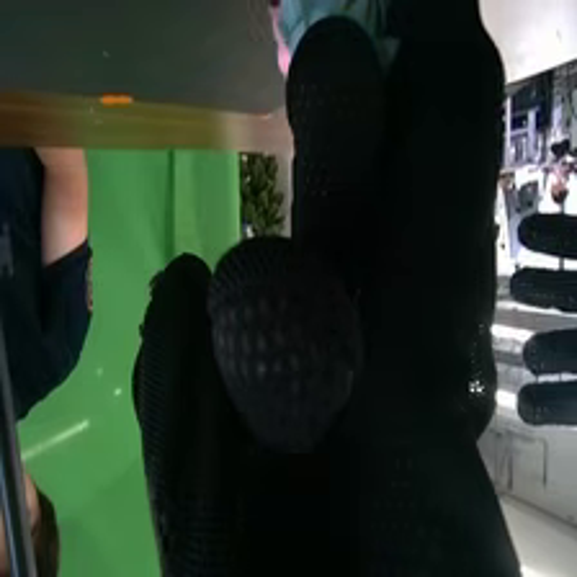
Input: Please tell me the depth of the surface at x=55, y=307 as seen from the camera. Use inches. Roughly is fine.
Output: Roughly 23 inches.
